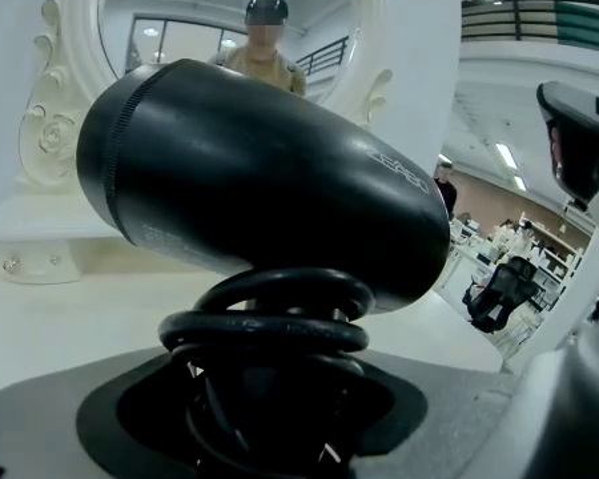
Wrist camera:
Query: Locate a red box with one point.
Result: I can't tell, because I don't see any red box.
